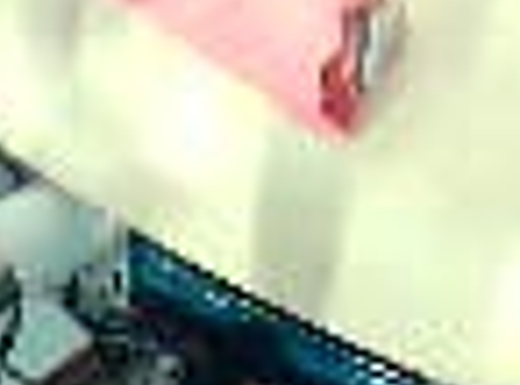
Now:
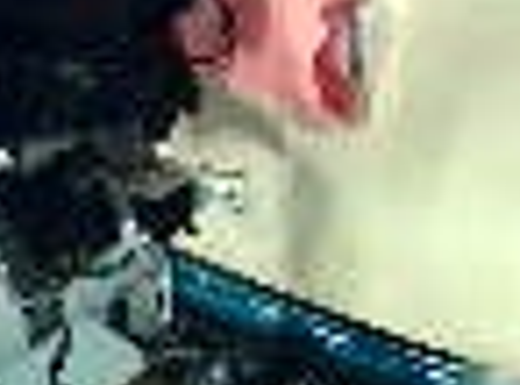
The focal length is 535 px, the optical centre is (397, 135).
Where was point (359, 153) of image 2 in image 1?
[348, 161]
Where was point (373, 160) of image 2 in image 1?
[361, 169]
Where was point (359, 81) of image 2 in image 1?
[361, 90]
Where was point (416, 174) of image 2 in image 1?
[405, 189]
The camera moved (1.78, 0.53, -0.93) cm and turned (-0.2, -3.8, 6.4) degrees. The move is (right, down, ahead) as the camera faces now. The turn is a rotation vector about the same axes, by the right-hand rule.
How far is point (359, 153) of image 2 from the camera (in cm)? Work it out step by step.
Match in image 1: (348, 161)
Lens distortion: small
Corrected for the turn = (348, 161) rotated by (0.2, 3.8, -6.4) degrees = (387, 162)
Shift in x = 387 − 359 = 28 px
Pixels from centre = 387 − 397 = -10 px
Depth = (focal length × move right − pixels from centre × move ahead) ÷ shift = (535 × 1.78 − (-10) × (-0.93)) ÷ 28 = (952.3 − 9.3) ÷ 28 = 943 ÷ 28 = 33.7 cm
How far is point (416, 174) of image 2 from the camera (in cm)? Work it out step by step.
Match in image 1: (405, 189)
Lens distortion: small
Corrected for the turn = (405, 189) rotated by (0.2, 3.8, -6.4) degrees = (446, 184)
Shift in x = 446 − 416 = 30 px
Pixels from centre = 446 − 397 = 49 px
Depth = (focal length × move right − pixels from centre × move ahead) ÷ shift = (535 × 1.78 − 49 × (-0.93)) ÷ 30 = (952.3 − (-45.57)) ÷ 30 = 997.87 ÷ 30 = 33.3 cm
